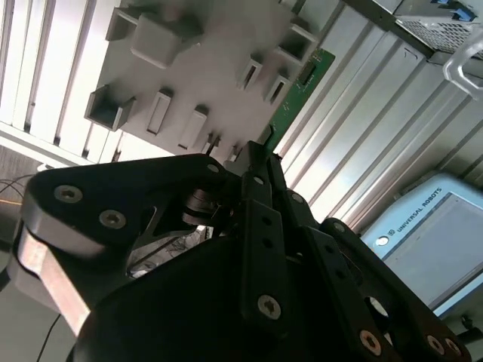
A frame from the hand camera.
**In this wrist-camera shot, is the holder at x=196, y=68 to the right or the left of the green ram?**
left

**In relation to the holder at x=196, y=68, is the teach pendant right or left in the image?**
right

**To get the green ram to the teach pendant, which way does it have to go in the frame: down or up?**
down

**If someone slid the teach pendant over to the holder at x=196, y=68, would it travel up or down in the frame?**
up

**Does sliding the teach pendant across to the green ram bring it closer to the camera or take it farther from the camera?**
closer

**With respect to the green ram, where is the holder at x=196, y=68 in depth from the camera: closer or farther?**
farther

